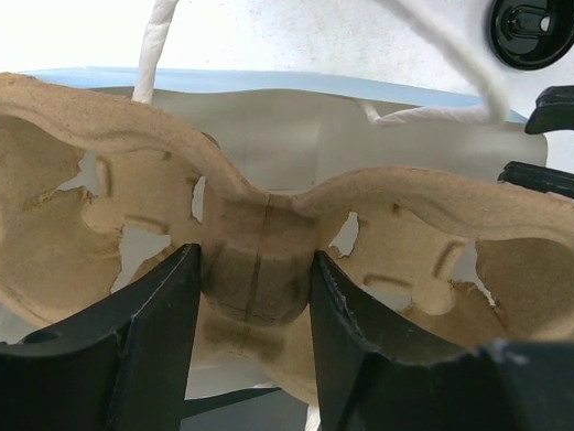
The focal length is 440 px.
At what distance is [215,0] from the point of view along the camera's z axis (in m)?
0.362

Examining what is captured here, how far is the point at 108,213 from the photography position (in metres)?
0.173

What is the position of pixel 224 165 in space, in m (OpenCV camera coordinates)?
(-0.019, -0.015, 0.127)

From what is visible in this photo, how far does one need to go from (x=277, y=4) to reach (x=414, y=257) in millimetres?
292

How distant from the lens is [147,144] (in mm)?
130

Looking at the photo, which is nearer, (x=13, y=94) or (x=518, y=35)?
(x=13, y=94)

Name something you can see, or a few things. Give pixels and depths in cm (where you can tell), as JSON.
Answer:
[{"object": "white rope handle", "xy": [152, 38]}, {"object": "moulded pulp cup carrier", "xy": [41, 159], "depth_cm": 15.3}]

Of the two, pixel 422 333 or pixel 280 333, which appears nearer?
pixel 422 333

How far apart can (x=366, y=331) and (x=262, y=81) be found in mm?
331

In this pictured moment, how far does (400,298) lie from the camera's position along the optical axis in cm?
18.4

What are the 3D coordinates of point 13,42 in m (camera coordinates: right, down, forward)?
(-0.224, -0.142, 0.340)

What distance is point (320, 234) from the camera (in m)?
0.140

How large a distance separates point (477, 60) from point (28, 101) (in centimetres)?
41.8

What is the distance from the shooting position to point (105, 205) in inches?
6.77

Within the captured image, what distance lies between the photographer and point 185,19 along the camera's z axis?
0.362 meters

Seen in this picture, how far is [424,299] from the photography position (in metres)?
0.178

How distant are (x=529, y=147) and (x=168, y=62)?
327 millimetres

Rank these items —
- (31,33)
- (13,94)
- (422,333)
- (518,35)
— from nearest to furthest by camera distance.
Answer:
(422,333), (13,94), (31,33), (518,35)
